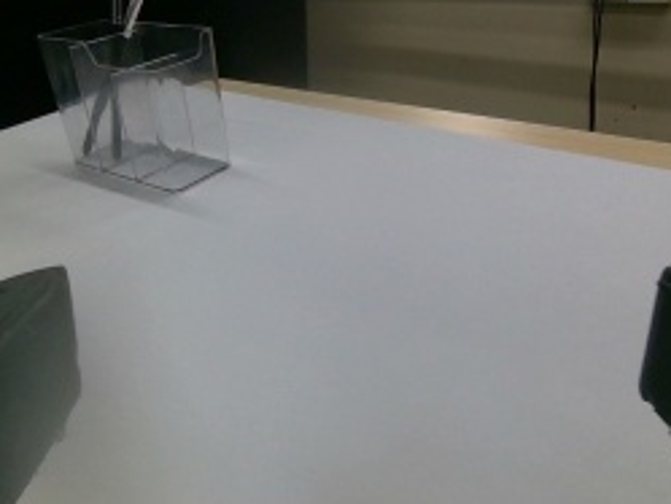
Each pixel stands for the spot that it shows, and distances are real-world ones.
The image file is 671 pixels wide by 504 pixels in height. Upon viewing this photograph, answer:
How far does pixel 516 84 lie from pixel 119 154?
1.30 metres

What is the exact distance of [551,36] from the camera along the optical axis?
4.621ft

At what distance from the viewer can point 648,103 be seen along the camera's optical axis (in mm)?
1372

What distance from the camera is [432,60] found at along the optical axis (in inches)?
62.90

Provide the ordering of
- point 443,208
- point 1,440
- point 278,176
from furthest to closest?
point 278,176
point 443,208
point 1,440

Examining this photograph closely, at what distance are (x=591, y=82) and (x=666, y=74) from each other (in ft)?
0.50

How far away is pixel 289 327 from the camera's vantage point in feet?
0.89

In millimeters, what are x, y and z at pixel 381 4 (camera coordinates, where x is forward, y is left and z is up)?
(1601, -123, 679)

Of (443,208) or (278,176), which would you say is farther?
(278,176)

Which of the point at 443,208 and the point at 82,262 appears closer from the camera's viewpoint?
the point at 82,262

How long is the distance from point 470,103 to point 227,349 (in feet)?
4.82

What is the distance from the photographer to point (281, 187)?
0.40 metres

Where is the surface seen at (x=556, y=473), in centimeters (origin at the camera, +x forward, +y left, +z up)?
(19.7, -7.3, -7.3)

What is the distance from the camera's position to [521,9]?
141.5 cm

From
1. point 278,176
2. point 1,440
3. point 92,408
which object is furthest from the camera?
point 278,176

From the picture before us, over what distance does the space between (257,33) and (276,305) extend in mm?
1096

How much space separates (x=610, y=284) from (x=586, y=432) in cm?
9.7

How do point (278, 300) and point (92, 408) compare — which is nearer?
point (92, 408)

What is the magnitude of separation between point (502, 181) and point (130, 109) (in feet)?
0.82

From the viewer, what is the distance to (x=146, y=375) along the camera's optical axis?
248mm

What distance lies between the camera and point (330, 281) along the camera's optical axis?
0.30 metres

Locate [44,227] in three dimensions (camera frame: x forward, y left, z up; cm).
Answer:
(37.1, 19.0, 1.6)

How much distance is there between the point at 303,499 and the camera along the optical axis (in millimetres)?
193
